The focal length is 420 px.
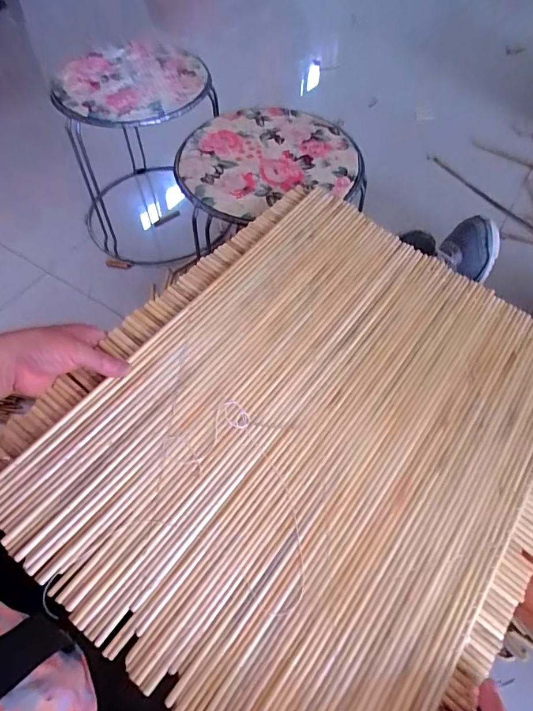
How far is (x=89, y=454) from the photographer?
0.41 m

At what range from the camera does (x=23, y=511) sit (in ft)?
1.24

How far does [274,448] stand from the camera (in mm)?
430

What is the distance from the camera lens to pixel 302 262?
1.787 feet

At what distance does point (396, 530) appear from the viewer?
0.41m

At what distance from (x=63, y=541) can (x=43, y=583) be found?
0.108 ft

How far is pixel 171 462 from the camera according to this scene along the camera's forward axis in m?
0.41

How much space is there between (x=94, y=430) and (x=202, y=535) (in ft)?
0.48

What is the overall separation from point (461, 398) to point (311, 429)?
182 millimetres

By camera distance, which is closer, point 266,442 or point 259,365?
point 266,442

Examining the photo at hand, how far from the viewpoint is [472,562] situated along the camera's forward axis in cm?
40.4

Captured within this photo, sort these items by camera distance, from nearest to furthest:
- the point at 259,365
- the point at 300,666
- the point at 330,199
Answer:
the point at 300,666 < the point at 259,365 < the point at 330,199

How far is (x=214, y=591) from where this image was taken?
36.8 cm

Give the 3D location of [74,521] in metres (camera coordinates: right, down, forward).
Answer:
(-0.172, 0.149, 0.379)

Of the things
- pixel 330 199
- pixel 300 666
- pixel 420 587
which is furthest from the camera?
pixel 330 199

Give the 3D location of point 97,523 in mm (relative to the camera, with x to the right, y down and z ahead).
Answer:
(-152, 151, 381)

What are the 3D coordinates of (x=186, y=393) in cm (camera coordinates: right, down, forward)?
(-8.5, 4.0, 44.5)

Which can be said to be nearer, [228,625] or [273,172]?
[228,625]

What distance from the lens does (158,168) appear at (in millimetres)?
1157

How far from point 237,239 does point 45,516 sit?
14.71 inches

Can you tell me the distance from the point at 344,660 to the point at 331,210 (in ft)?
1.67

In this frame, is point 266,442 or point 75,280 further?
point 75,280

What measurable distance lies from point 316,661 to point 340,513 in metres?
0.12
